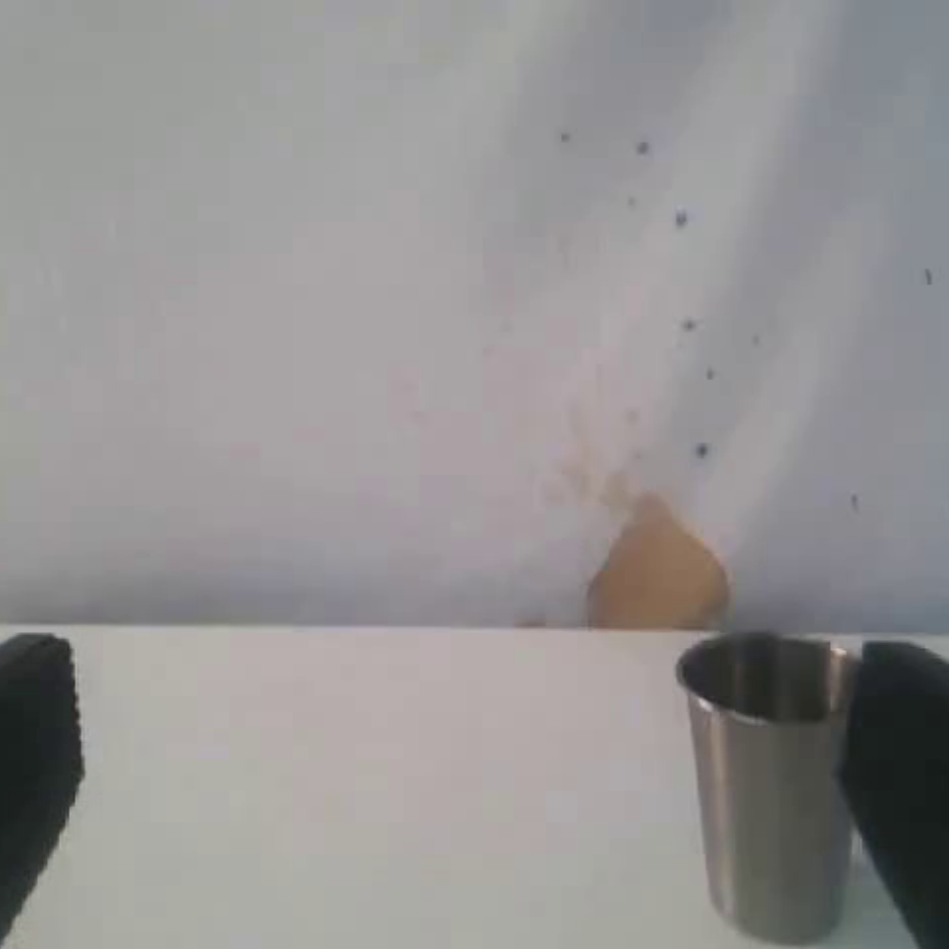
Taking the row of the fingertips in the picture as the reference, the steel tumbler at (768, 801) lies below it.
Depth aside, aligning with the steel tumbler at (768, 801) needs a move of 14 cm right and 23 cm down.
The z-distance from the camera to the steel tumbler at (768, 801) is 43 cm.
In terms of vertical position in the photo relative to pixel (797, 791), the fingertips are further up.
